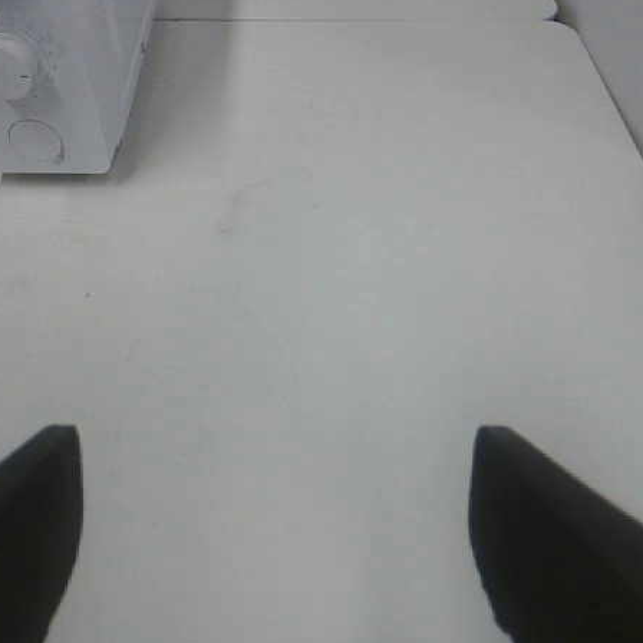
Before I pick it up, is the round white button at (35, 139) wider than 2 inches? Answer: No.
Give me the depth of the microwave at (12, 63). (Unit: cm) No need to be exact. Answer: About 43 centimeters.
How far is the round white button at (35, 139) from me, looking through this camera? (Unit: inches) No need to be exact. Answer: The round white button at (35, 139) sits about 19 inches away.
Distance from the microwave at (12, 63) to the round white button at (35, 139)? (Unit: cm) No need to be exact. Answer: Somewhere around 7 centimeters.
